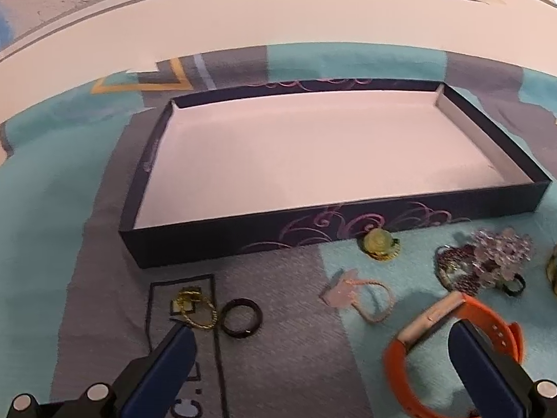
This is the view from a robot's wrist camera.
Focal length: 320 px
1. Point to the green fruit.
No green fruit in view.
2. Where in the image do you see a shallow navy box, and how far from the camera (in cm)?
column 334, row 233, 18.1 cm
